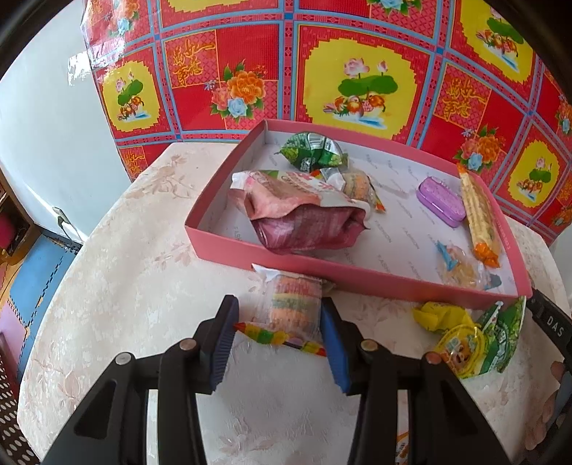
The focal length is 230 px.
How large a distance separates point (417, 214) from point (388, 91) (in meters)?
0.13

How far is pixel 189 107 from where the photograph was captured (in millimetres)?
224

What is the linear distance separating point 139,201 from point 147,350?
0.14m

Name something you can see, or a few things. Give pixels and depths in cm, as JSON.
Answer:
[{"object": "rainbow wafer pack", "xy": [291, 302], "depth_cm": 11.0}]

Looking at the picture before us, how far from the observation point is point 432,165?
0.22m

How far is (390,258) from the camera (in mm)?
150

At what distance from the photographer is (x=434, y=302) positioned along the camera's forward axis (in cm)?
11.3

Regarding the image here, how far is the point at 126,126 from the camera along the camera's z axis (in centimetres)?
24.6

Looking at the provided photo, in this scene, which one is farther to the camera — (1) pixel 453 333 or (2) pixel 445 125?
(2) pixel 445 125

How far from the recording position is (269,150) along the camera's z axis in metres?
0.23

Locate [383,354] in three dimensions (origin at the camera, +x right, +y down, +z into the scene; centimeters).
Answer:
(3.7, 4.4, 6.8)

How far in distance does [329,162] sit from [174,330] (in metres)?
0.17

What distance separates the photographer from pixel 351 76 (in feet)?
0.57

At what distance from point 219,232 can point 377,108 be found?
0.648 ft

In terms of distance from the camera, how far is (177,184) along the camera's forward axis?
0.648ft

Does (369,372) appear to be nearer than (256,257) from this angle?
Yes

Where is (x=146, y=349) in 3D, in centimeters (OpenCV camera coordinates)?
(-8.2, 6.9, 10.0)

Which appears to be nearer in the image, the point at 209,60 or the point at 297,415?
the point at 297,415
